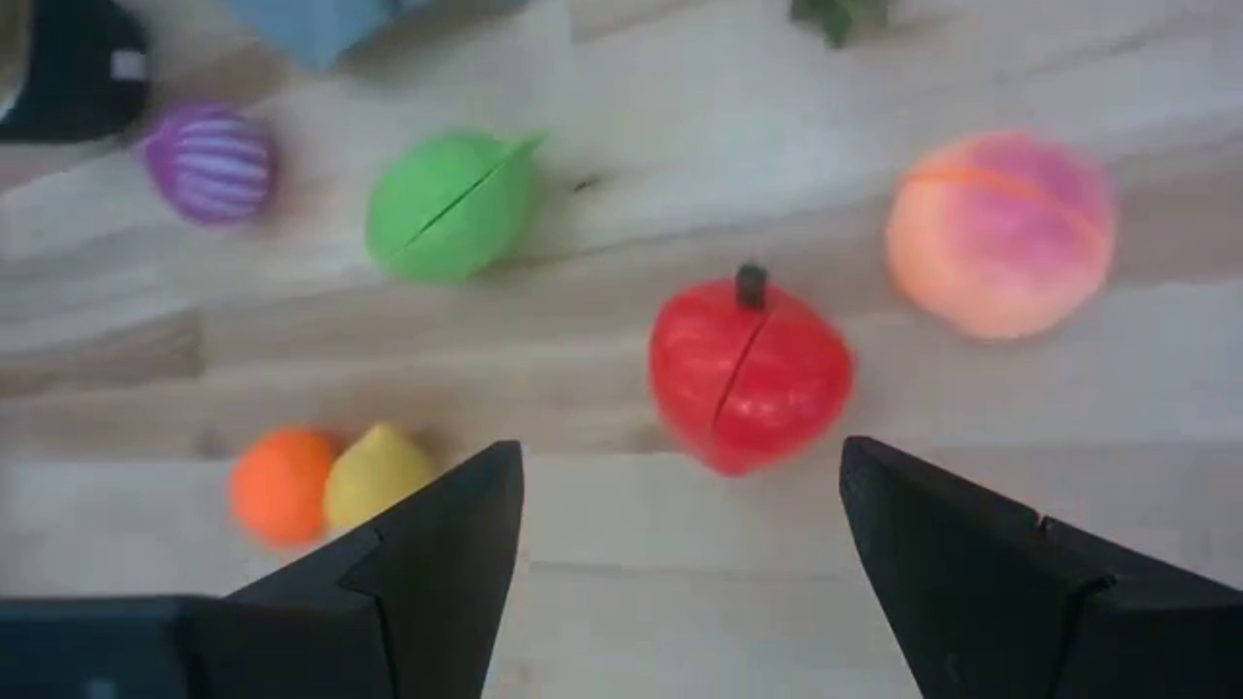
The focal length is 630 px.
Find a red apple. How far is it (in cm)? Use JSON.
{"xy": [748, 375], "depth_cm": 16.9}
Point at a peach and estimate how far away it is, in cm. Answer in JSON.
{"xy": [1001, 232], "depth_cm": 15.1}
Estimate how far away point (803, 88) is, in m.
0.207
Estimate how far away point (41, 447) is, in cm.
40.4
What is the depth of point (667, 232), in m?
0.229
